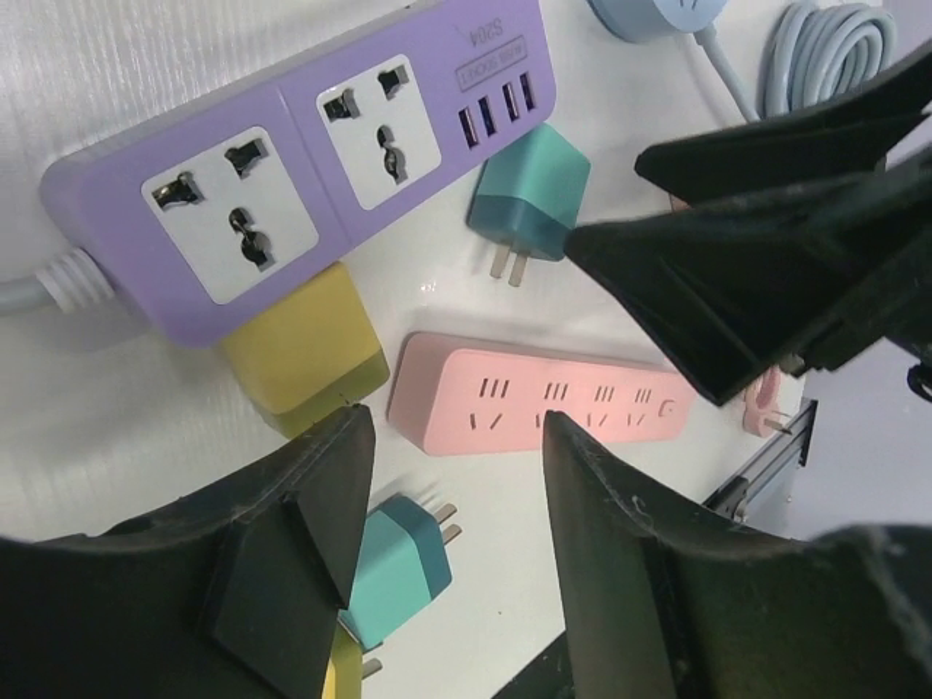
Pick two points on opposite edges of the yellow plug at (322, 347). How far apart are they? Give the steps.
True size ≈ 4.4 cm
Opposite edges: (246, 396), (369, 318)
Apparent size = √((369 - 246)² + (396 - 318)²) = 146 px
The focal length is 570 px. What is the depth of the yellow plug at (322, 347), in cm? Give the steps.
Depth = focal length · true size / apparent size = 570 · 4.4 / 146 = 17.2 cm
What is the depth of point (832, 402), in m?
0.701
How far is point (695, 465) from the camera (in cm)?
48.7
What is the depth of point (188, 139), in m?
0.129
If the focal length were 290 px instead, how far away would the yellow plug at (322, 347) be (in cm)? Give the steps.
Depth = focal length · true size / apparent size = 290 · 4.4 / 146 = 8.7 cm
